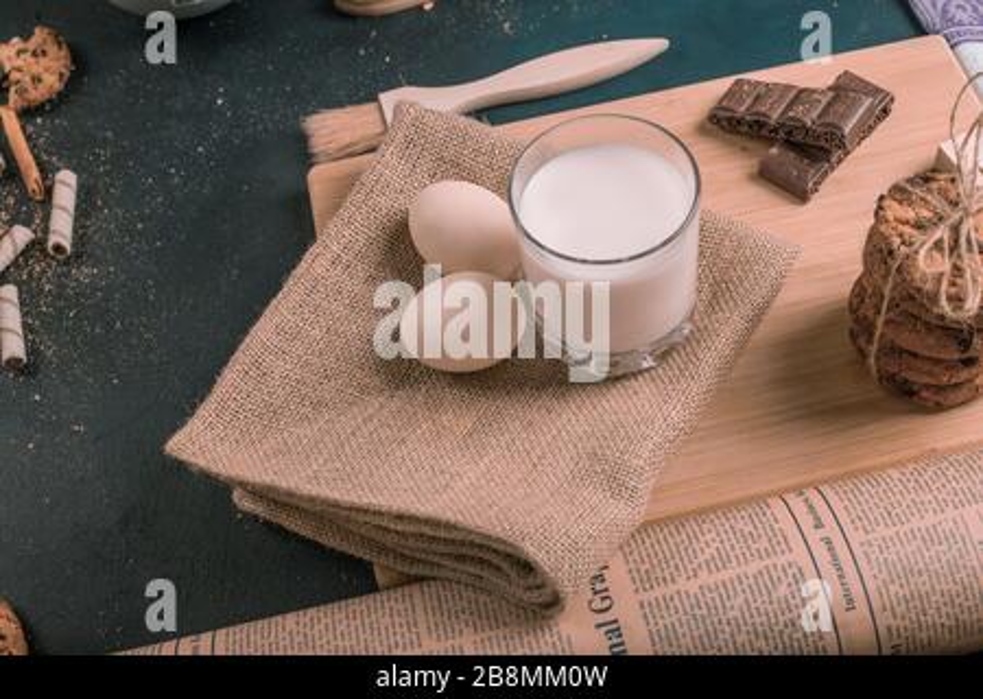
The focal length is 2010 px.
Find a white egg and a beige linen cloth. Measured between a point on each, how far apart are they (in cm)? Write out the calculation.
White egg: pixel (464, 324), depth ≈ 87.4 cm
Beige linen cloth: pixel (455, 435), depth ≈ 87.4 cm
Difference across the image ≈ 4.9 cm
Depth difference = 87.4 - 87.4 = 0.0 cm
Distance = √(difference across the image² + depth difference²) = √(4.9² + 0.0²) = 4.9 cm
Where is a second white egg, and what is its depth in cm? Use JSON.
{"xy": [464, 230], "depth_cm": 89.3}
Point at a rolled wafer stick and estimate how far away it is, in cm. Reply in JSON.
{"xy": [62, 215], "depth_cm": 103.6}
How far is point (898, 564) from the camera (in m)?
0.843
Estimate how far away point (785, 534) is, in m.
0.852
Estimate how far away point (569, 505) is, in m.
0.838
